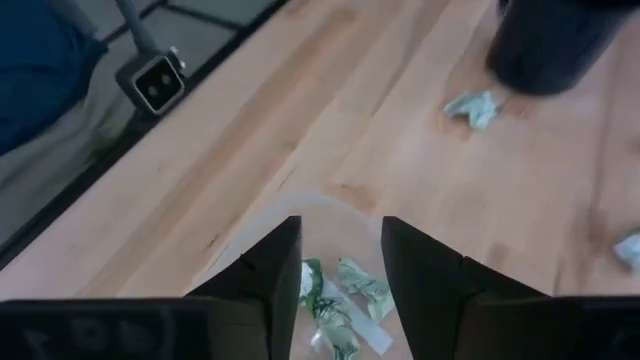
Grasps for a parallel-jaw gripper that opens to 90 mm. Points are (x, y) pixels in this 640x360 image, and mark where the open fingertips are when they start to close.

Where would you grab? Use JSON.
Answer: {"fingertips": [[115, 88], [198, 84]]}

